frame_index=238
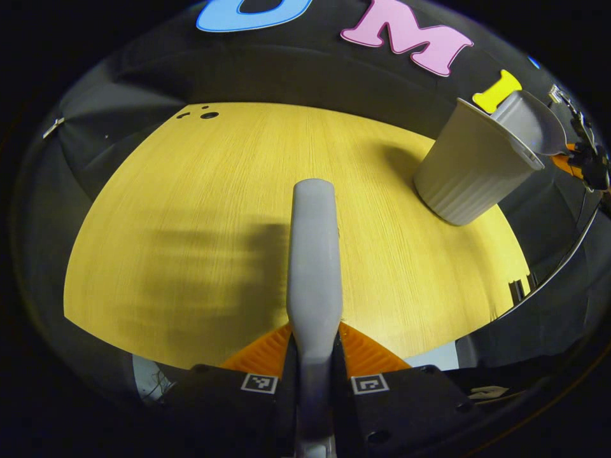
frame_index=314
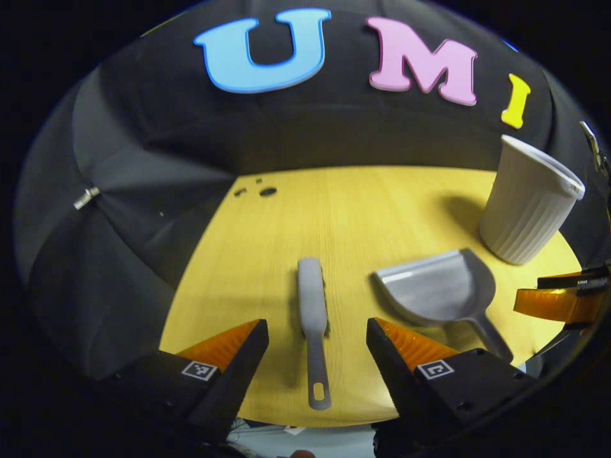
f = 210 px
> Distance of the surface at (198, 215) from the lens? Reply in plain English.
About 0.583 m.
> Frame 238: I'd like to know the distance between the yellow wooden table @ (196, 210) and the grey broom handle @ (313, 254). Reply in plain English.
Approximately 0.222 m.
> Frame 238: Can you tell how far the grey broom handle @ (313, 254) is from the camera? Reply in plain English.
0.122 m, roughly.
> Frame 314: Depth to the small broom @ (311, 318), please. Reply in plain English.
Its depth is about 0.220 m.
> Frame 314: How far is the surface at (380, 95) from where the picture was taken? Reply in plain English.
I'd say 0.390 m.
